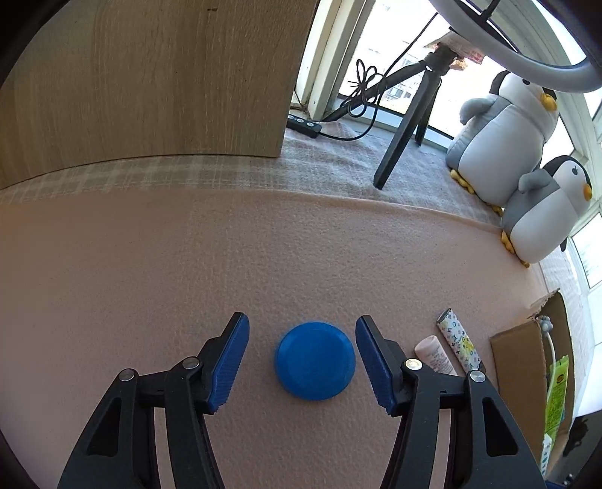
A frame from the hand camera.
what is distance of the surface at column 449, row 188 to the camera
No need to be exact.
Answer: 12 inches
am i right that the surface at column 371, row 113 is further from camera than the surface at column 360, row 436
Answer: yes
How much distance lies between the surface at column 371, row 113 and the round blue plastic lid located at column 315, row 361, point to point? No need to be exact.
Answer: 15 inches
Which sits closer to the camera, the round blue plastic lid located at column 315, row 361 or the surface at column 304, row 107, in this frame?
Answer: the round blue plastic lid located at column 315, row 361
